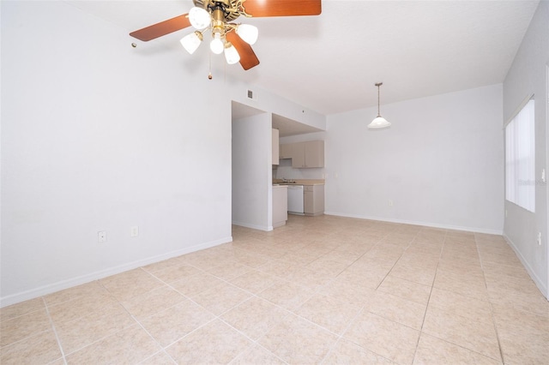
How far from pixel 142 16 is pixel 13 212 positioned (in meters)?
2.17

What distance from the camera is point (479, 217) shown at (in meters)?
4.19

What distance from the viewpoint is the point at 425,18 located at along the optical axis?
229 centimetres

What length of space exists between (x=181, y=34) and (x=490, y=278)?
4294 millimetres

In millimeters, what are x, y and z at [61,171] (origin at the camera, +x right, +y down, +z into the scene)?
(-1994, -100, 2096)

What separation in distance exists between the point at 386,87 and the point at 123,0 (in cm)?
402

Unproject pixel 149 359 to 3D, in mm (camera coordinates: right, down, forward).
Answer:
(-720, 1022, 1293)

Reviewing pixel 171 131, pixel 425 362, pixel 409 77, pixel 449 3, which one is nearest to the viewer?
pixel 425 362

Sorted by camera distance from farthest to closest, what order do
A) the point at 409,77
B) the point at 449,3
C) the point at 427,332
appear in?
the point at 409,77 > the point at 449,3 > the point at 427,332

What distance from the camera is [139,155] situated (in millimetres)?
2602

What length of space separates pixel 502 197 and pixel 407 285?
3384mm

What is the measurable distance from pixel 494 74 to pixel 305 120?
328 cm

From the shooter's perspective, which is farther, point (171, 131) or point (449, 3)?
point (171, 131)

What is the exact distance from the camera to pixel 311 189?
5.83 metres

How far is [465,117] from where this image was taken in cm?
430

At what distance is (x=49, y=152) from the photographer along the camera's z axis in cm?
204

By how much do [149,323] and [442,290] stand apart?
249cm

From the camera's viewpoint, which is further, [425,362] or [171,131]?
[171,131]

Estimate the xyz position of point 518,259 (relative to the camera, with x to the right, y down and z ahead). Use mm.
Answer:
(3094, 973, 2840)

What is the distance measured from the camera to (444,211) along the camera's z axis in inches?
178

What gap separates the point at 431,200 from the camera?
15.3 feet

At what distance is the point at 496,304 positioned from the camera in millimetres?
1849

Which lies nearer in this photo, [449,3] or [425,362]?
[425,362]
